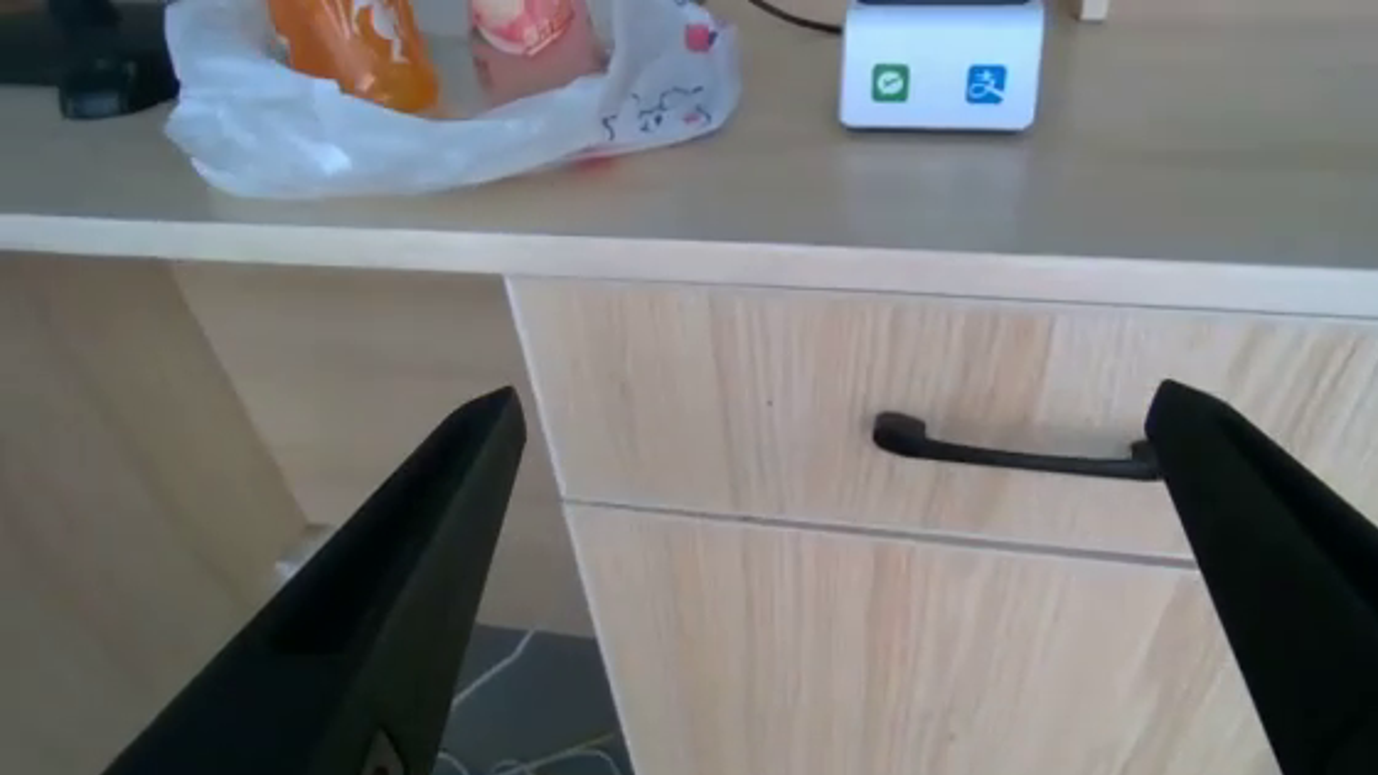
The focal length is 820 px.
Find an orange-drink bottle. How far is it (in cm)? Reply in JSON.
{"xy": [353, 38], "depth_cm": 37.0}
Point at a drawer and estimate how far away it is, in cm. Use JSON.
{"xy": [714, 389], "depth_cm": 36.1}
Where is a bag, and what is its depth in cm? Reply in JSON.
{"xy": [599, 121], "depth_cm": 35.4}
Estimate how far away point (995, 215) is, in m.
0.33
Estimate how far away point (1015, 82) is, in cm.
38.4
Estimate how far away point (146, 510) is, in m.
1.03
